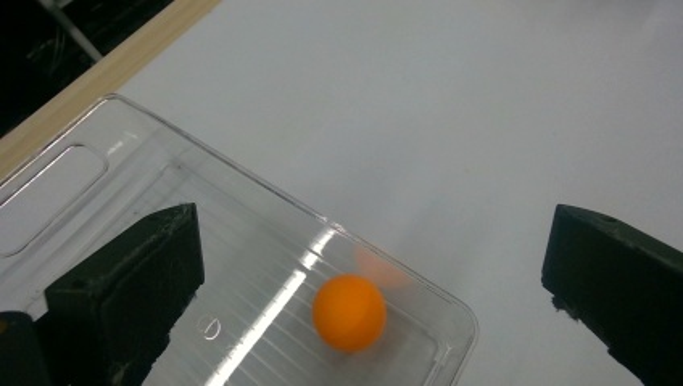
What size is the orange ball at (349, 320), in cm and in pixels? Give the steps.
Physical size: about 3.8 cm
Endpoints: (349, 275), (349, 351)
Size in pixels = 351 - 275 = 76 px
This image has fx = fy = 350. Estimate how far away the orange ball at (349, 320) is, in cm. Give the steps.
Depth = focal length * physical size / size in pixels = 350 * 3.8 / 76 = 17.5 cm
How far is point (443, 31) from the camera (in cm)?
32.6
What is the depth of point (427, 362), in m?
0.20
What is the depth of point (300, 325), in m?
0.22
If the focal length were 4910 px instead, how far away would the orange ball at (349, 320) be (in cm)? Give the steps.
Depth = focal length * physical size / size in pixels = 4910 * 3.8 / 76 = 245.5 cm
